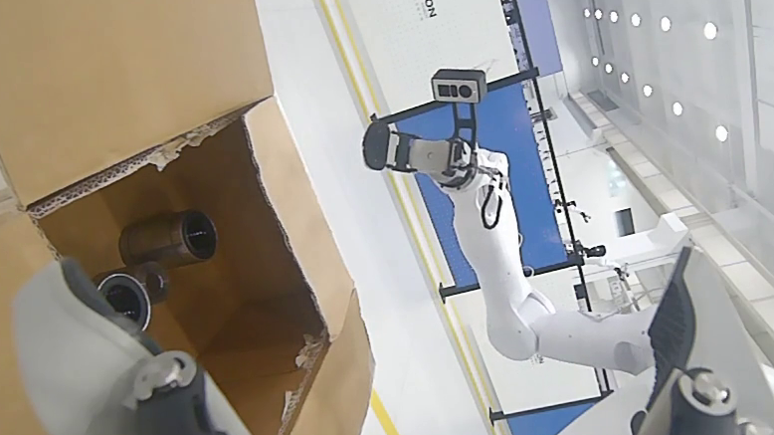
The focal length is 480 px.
Q1. Is the breadth of the metal cylinder at (171, 239) smaller than 8 centimeters?
A1. yep

Q2. How far into the scene is the box, counting from the camera in centimetres? Answer in a sentence.
A2. The estimated depth of the box from the camera is 25.8 centimeters.

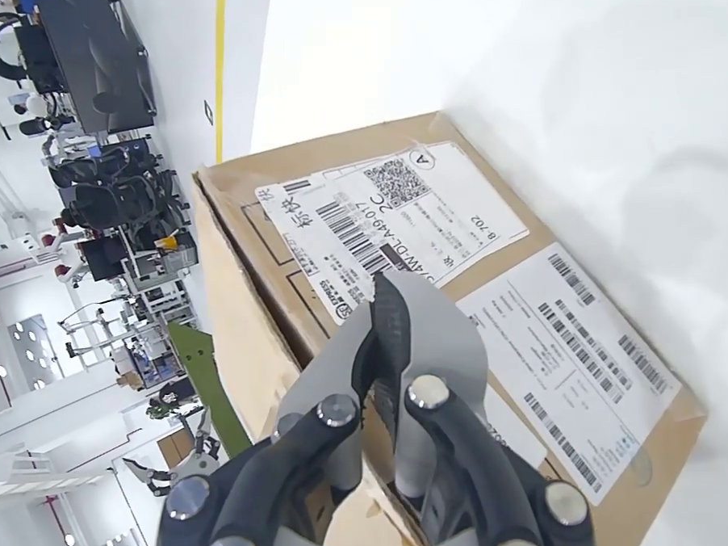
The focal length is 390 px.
Q3. Is the breadth of the white label at (587, 384) smaller than 20 centimeters?
A3. yep

Q4. How far into the scene is the white label at (587, 384), counting from the camera in centimetres? Answer in a sentence.
A4. The estimated depth of the white label at (587, 384) from the camera is 17.3 centimeters.

